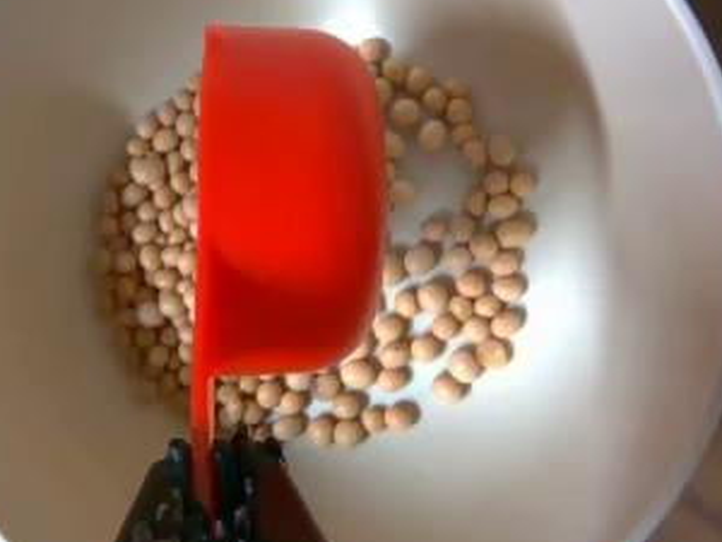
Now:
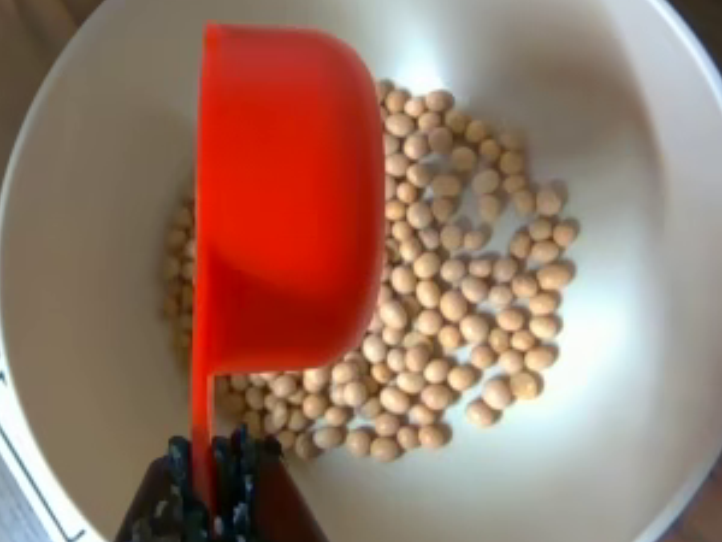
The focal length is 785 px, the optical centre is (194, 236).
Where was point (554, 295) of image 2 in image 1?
[516, 252]
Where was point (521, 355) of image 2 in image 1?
[486, 322]
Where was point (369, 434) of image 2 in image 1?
[331, 420]
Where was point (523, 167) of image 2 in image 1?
[472, 115]
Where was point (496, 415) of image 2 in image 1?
[465, 389]
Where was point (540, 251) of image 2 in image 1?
[497, 206]
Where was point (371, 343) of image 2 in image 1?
hidden
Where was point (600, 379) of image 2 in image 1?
[573, 341]
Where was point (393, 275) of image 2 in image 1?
hidden
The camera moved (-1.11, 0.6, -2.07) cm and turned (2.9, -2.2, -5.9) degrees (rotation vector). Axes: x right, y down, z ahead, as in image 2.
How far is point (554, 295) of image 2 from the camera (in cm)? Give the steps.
In image 1: (516, 252)
Lens distortion: small
Corrected for the turn = (516, 252) rotated by (-2.9, 2.2, 5.9) degrees = (547, 328)
Shift in y = 328 − 295 = 33 px
Pixels from centre = 328 − 236 = 92 px
Depth = (focal length × move down − pixels from centre × move ahead) / shift = (785 × 0.6 − 92 × (-2.07)) / 33 = (471 − (-190.44)) / 33 = 661.44 / 33 = 20.0 cm
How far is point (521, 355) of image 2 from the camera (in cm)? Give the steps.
In image 1: (486, 322)
Lens distortion: small
Corrected for the turn = (486, 322) rotated by (-2.9, 2.2, 5.9) degrees = (510, 396)
Shift in y = 396 − 355 = 41 px
Pixels from centre = 396 − 236 = 160 px
Depth = (focal length × move down − pixels from centre × move ahead) / shift = (785 × 0.6 − 160 × (-2.07)) / 41 = (471 − (-331.2)) / 41 = 802.2 / 41 = 19.6 cm
